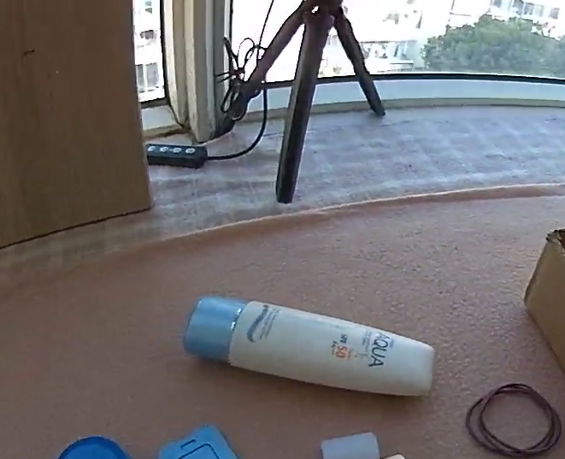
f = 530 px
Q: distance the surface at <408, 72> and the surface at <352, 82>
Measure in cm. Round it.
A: 8
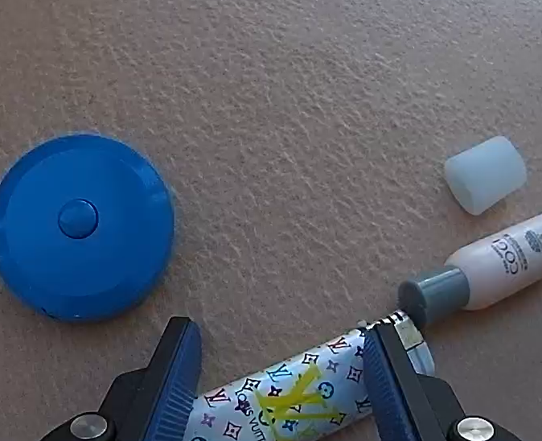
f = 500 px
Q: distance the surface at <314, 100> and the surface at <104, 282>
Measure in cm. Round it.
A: 10
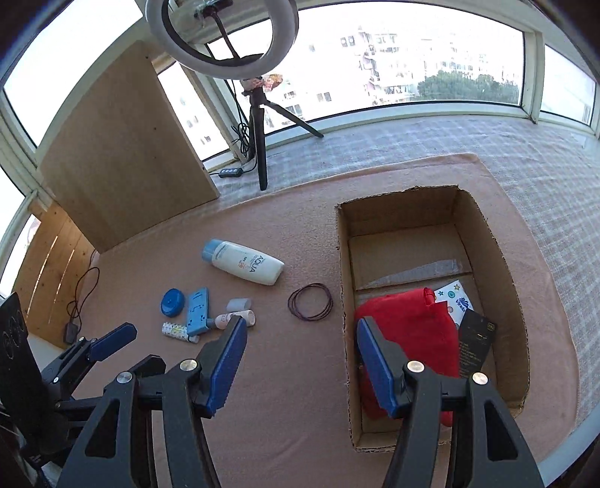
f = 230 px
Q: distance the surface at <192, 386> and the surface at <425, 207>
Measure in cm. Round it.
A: 29
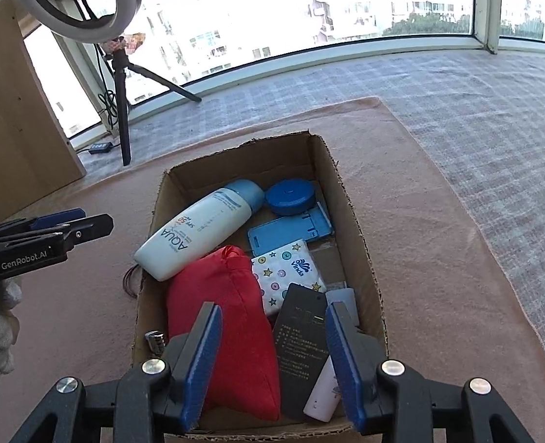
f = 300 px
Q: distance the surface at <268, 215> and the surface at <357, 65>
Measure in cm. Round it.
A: 37
